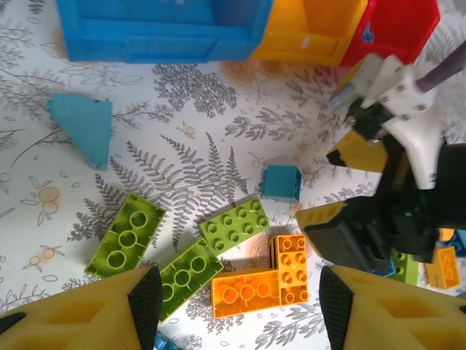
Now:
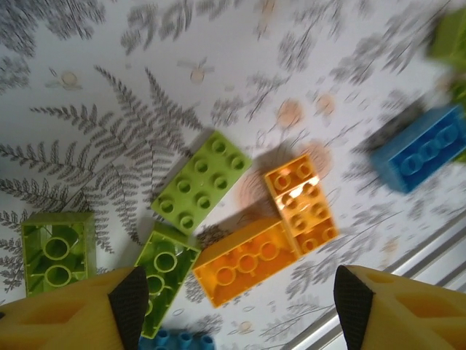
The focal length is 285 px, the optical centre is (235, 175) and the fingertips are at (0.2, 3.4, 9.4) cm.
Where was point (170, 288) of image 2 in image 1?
[189, 288]
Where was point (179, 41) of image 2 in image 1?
[254, 142]
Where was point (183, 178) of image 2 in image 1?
[229, 215]
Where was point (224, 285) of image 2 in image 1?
[226, 303]
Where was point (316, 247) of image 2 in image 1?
[292, 303]
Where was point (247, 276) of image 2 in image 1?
[243, 304]
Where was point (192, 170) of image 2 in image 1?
[236, 213]
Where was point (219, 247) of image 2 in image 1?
[231, 273]
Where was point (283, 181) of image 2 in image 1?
[287, 244]
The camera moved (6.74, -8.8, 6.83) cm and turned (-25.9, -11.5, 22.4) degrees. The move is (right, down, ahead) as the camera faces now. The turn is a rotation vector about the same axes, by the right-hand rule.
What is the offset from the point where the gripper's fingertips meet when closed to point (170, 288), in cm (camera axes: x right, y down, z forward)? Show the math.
Same point in image 1: (189, 288)
Lens distortion: small
Without the rotation = (189, 288) rotated by (25.9, 11.5, -22.4) degrees = (266, 154)
Disparity in y = 154 - 288 = -134 px
Pixels from centre = 154 - 175 = -21 px
Depth = (focal length * move down - pixels from centre * move ahead) / disparity = (285 * (-8.8) - (-21) * 6.83) / (-134) = (-2508 - (-143.43)) / (-134) = -2364.57 / (-134) = 17.6 cm
Right of the camera = (x - centre x) * depth / focal length = (170 - 235) * 17.6 / 285 = -4.0 cm
Down from the camera = (y - centre y) * depth / focal length = (288 - 175) * 17.6 / 285 = 7.0 cm
From the fingertips = (right, down, depth) - fingertips = (-4.0, 7.0, 17.6) - (0.2, 3.4, 9.4) = (-4.2, 3.6, 8.2) cm
Between the fingers? no
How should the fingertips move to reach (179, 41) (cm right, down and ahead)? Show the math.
Same point in image 1: (254, 142)
Lens distortion: small
Without the rotation = (254, 142) rotated by (25.9, 11.5, -22.4) degrees = (275, -26)
Disparity in x = 275 - 179 = 96 px
Pixels from centre = 275 - 235 = 40 px
Depth = (focal length * move right - pixels from centre * move ahead) / disparity = (285 * 6.74 - 40 * 6.83) / 96 = (1920.9 - 273.2) / 96 = 1647.7 / 96 = 17.2 cm
Right of the camera = (x - centre x) * depth / focal length = (179 - 235) * 17.2 / 285 = -3.4 cm
Down from the camera = (y - centre y) * depth / focal length = (41 - 175) * 17.2 / 285 = -8.1 cm
From the fingertips = (right, down, depth) - fingertips = (-3.4, -8.1, 17.2) - (0.2, 3.4, 9.4) = (-3.6, -11.5, 7.8) cm
Between the fingers? no
